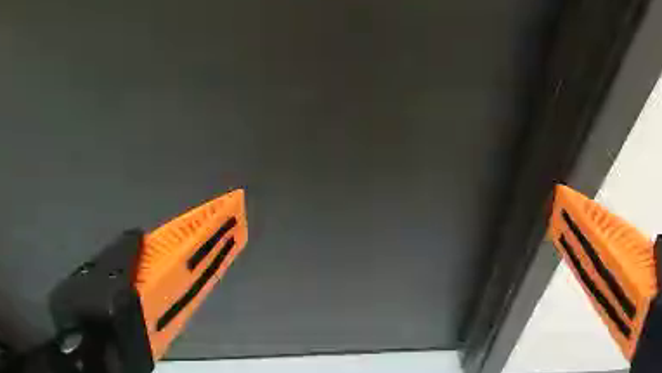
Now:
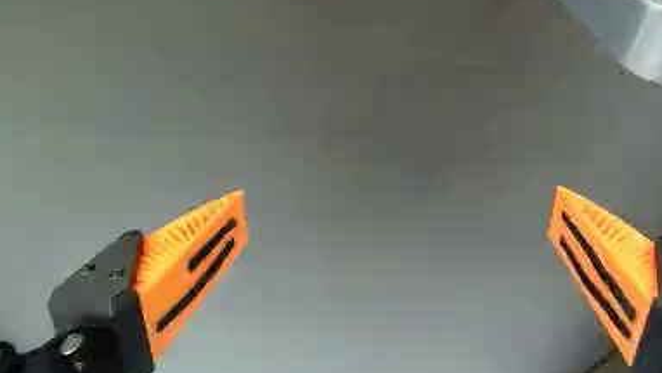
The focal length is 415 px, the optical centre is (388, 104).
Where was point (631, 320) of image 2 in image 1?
on the gripper
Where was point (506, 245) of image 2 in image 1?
[398, 50]
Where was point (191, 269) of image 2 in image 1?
on the gripper
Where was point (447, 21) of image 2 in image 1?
out of view
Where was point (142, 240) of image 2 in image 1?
on the gripper
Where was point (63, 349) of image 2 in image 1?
on the gripper
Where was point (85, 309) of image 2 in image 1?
on the gripper
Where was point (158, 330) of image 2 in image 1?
on the gripper
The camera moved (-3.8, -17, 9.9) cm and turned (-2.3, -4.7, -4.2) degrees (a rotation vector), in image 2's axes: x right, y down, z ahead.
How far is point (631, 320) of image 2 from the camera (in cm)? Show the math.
Same point in image 1: it moves with the camera, so can't triangulate
Estimated depth ≈ 12.3 cm
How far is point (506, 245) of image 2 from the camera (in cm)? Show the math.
Same point in image 1: (398, 50)
Lens distortion: small
With the camera's turn undone = (398, 50) rotated by (2.3, 4.7, 4.2) degrees = (437, 35)
Shift in y = 35 - 245 = -210 px
Pixels from centre = 35 - 104 = -69 px
Depth = (focal length × move down - pixels from centre × move ahead) / shift = (415 × (-17) - (-69) × 9.9) / (-210) = (-7055 - (-683.1)) / (-210) = -6371.9 / (-210) = 30.3 cm
